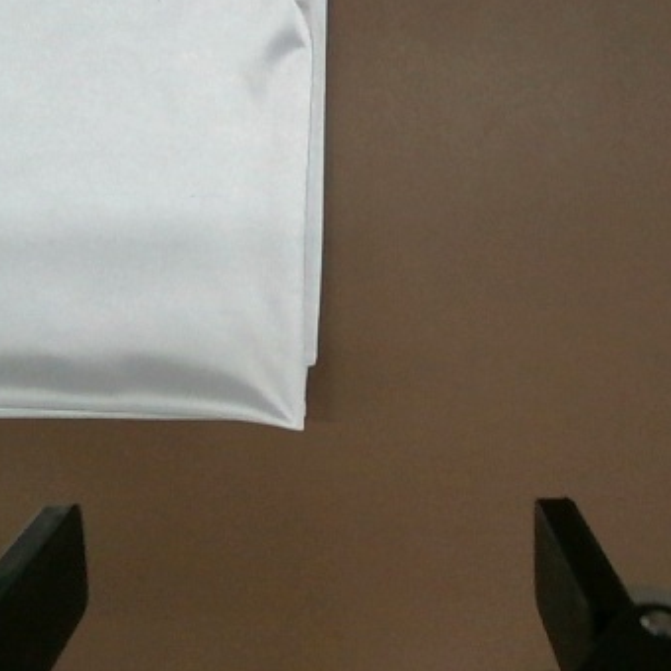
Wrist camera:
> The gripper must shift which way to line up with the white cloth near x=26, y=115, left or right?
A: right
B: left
B: left
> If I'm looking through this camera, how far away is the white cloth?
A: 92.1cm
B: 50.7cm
B: 50.7cm
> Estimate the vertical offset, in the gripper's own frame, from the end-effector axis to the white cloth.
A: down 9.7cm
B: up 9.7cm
B: up 9.7cm
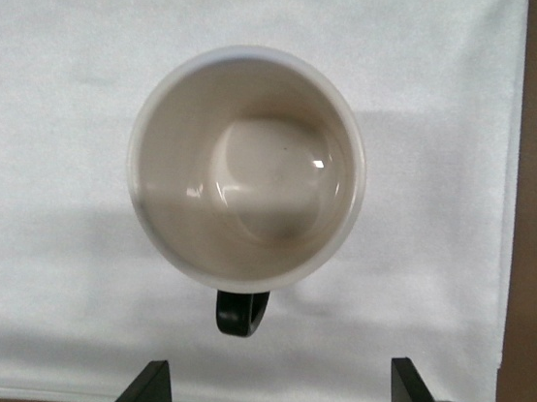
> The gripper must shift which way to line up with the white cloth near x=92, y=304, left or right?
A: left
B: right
A: left
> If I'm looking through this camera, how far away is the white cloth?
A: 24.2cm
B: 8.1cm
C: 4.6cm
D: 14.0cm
A: 24.2cm
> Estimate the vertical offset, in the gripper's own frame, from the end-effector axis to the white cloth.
Up 0.1cm.
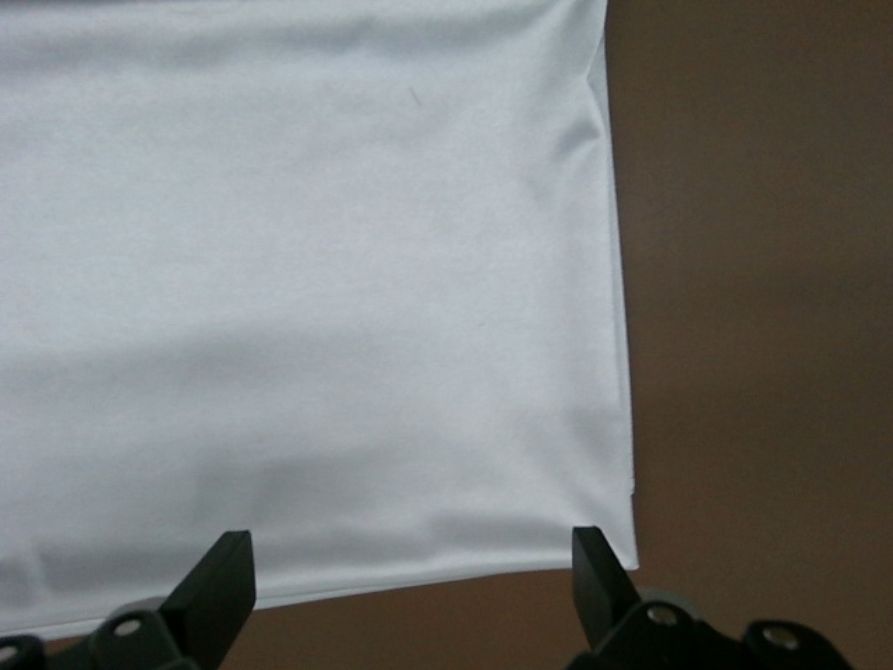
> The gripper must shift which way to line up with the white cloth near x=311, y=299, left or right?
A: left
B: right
A: left
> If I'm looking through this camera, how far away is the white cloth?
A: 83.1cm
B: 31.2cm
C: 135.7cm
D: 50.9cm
B: 31.2cm
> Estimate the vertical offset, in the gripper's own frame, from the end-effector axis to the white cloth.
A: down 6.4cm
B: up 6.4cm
B: up 6.4cm
